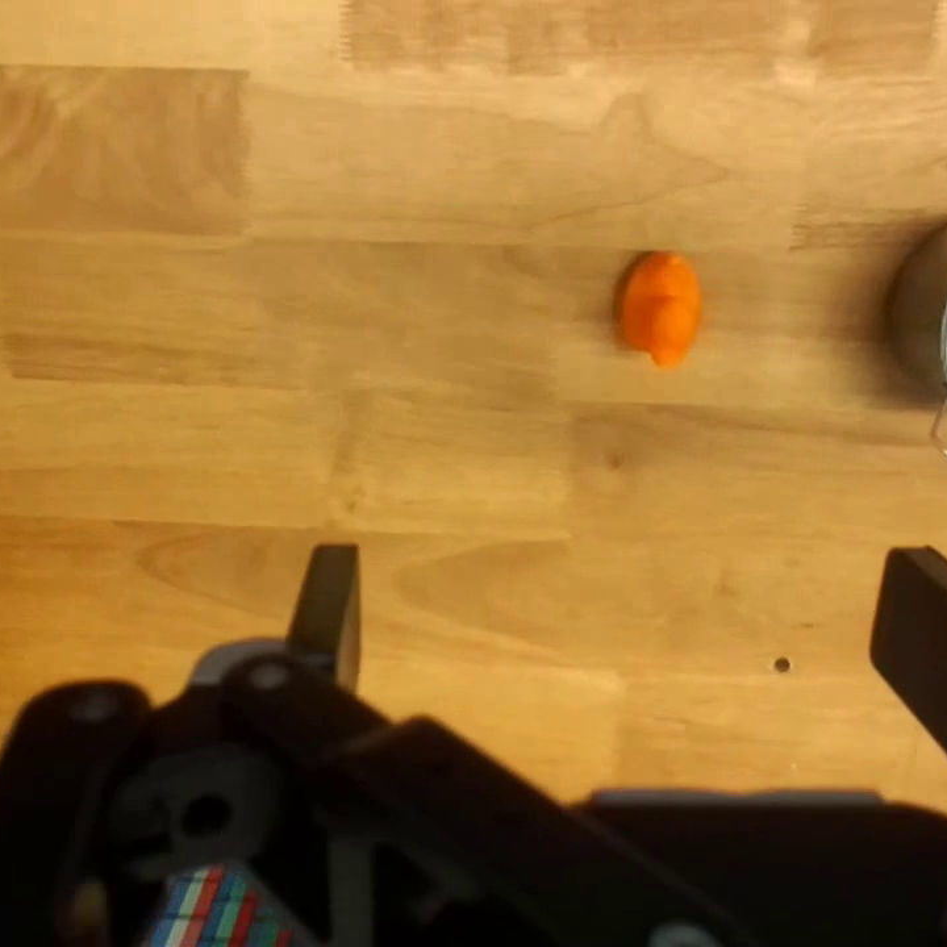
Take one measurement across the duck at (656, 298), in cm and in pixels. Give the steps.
Real size ≈ 5.7 cm
Edges: (656, 250), (656, 366)
Apparent size = 366 - 250 = 116 px
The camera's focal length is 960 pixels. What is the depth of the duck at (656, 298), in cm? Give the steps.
Distance = focal length × real size / apparent size = 960 × 5.7 / 116 = 47.2 cm
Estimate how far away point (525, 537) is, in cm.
53.3
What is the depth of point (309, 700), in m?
0.110
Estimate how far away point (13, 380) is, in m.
0.525
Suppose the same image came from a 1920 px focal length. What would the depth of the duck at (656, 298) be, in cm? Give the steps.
Distance = focal length × real size / apparent size = 1920 × 5.7 / 116 = 94.3 cm
